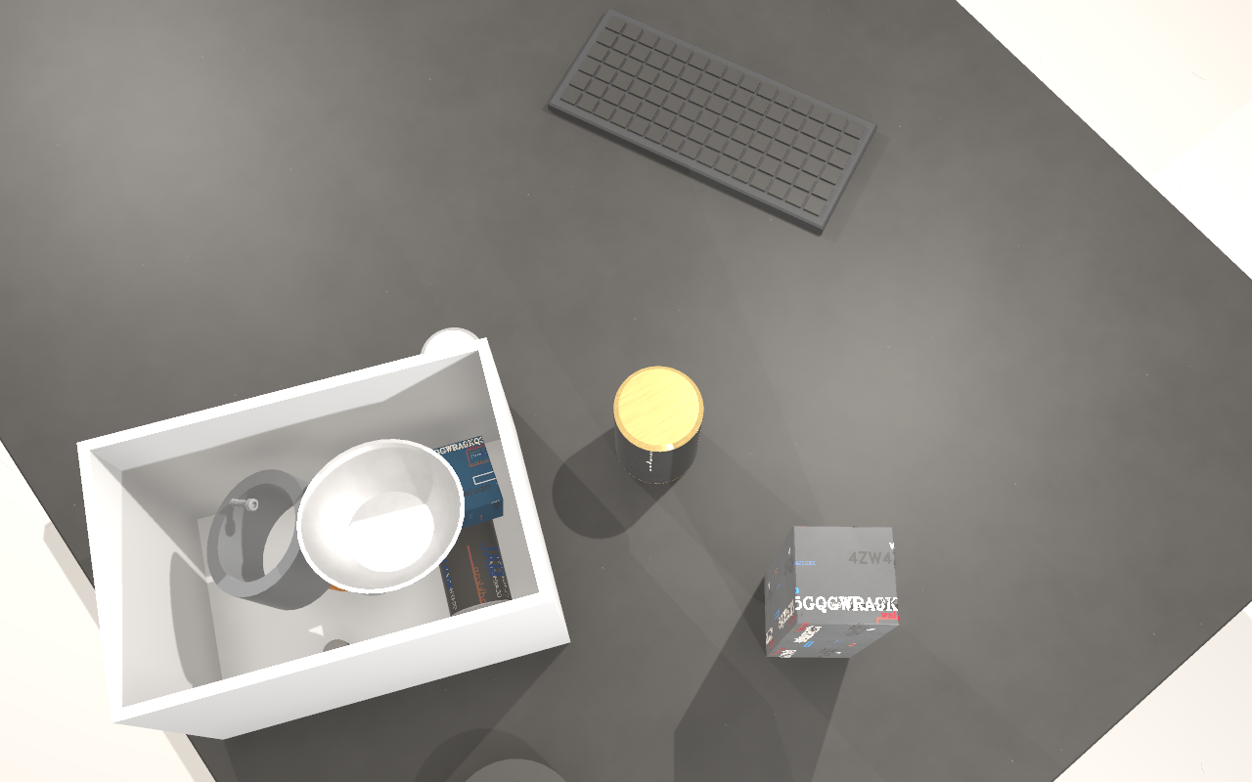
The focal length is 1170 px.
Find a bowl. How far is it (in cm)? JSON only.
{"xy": [380, 516], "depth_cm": 87.8}
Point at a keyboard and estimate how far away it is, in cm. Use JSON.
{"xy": [714, 119], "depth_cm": 115.2}
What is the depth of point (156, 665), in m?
0.851
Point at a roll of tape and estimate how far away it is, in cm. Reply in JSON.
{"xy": [247, 541], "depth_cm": 91.6}
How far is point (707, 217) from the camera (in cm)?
113.5
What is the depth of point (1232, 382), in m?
1.075
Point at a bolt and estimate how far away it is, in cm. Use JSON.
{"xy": [246, 504], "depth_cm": 87.9}
